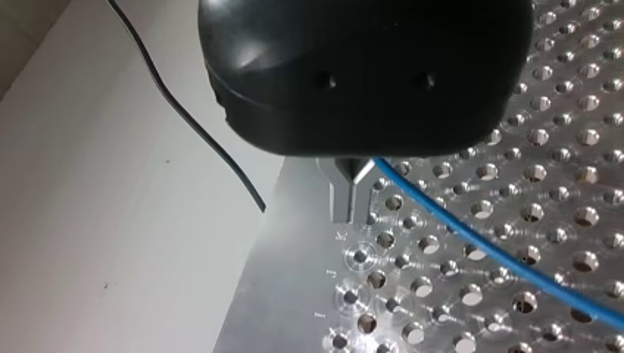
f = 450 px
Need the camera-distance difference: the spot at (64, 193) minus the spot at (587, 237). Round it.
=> About 123 centimetres
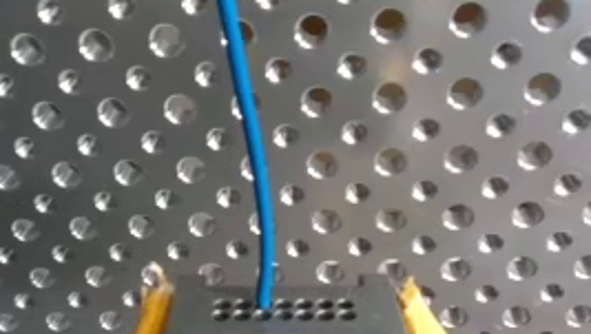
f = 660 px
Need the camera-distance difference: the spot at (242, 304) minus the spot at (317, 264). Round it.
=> About -10 centimetres
